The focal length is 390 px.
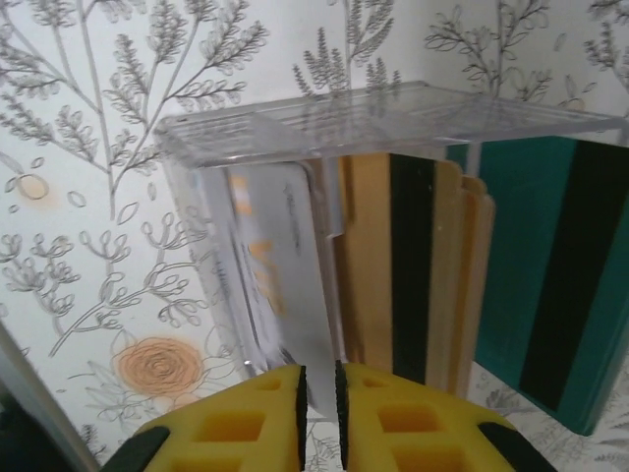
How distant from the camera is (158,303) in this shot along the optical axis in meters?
0.163

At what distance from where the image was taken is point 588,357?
0.339ft

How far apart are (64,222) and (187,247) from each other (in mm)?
44

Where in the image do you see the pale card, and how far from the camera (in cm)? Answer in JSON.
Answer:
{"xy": [276, 266], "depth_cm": 11.0}

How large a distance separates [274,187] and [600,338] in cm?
9.3

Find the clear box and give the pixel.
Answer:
(393, 118)

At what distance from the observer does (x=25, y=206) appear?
5.28 inches

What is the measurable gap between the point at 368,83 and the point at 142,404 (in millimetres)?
182

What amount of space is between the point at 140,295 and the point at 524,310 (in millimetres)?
143

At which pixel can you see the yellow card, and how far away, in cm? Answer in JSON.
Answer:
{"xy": [369, 266], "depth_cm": 11.7}

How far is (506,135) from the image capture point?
8.6 cm

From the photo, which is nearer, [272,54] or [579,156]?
[579,156]

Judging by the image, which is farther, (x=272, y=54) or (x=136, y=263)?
(x=136, y=263)

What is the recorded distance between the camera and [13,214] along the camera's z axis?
135 mm

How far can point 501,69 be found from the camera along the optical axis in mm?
137

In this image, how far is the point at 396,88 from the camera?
5.32 inches

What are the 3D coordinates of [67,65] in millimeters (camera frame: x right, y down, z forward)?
(-76, -52, 116)

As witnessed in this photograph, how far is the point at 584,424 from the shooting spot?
11.3cm

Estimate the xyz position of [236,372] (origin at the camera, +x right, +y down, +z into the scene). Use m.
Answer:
(-0.040, 0.067, 0.189)
